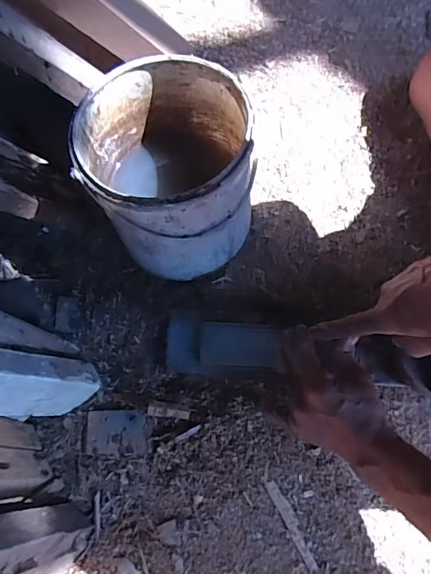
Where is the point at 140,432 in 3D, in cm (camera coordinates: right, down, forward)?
(-8.9, 17.1, 53.7)

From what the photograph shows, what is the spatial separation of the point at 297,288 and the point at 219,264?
107 mm

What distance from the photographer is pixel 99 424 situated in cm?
54.2

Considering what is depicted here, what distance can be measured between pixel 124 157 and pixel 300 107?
0.939 ft

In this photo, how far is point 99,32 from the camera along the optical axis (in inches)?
19.55

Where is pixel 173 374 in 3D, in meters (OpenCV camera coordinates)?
(-0.051, 0.107, 0.561)

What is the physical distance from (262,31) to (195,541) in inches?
28.54

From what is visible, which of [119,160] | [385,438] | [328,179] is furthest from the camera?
[328,179]

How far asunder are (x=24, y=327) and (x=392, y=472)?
1.266 feet

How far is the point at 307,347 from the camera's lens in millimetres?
486

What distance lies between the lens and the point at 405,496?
1.349 feet

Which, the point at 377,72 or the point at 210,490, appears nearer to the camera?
the point at 210,490

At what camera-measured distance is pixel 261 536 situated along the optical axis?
20.15 inches

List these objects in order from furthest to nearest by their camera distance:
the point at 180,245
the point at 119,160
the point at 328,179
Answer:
the point at 328,179
the point at 119,160
the point at 180,245

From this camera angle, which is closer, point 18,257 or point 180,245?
point 180,245

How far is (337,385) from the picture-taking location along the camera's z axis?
1.485 ft

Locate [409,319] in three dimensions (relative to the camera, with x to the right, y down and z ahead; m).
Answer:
(0.182, 0.031, 0.434)

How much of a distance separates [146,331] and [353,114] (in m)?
0.436

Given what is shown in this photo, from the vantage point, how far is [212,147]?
0.589m

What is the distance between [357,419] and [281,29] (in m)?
0.604

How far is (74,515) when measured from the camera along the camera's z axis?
1.672 feet

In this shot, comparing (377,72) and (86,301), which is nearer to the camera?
(86,301)

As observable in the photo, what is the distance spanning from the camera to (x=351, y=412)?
446 millimetres
